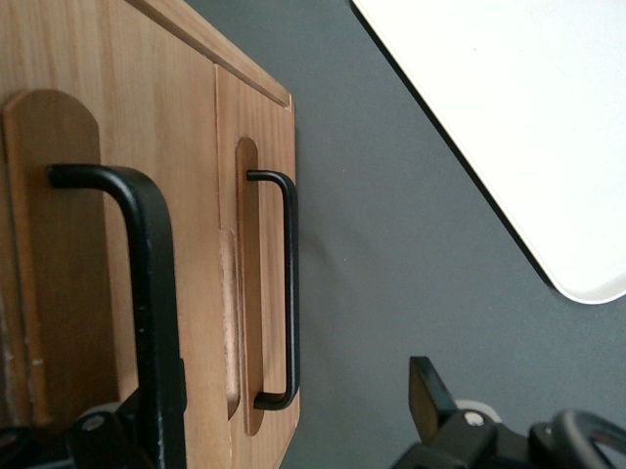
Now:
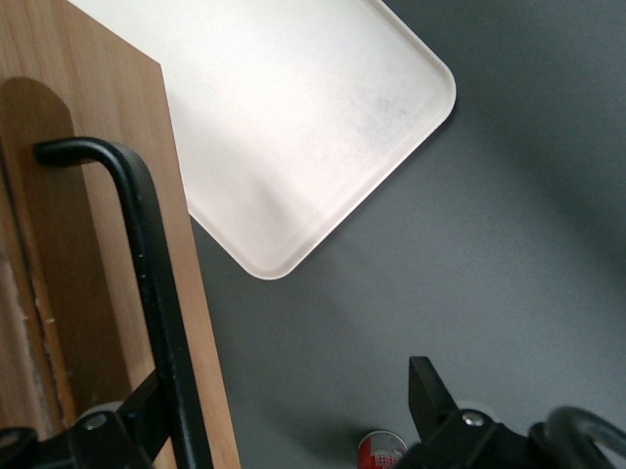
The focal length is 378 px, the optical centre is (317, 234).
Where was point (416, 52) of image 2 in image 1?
out of view
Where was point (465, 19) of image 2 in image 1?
out of view
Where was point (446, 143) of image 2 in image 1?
out of view
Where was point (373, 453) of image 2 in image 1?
out of view
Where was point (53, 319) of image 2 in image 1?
moved
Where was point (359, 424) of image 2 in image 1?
out of view
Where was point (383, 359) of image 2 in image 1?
out of view
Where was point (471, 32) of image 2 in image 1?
out of view
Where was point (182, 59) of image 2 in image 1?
[535, 34]
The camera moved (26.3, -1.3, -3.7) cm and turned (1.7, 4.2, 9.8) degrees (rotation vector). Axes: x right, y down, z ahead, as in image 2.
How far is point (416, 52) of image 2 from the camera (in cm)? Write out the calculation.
Match in image 1: out of view, so can't triangulate
Depth ≈ 34.1 cm
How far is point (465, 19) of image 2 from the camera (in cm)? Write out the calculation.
Match in image 1: out of view, so can't triangulate
Depth ≈ 33.3 cm
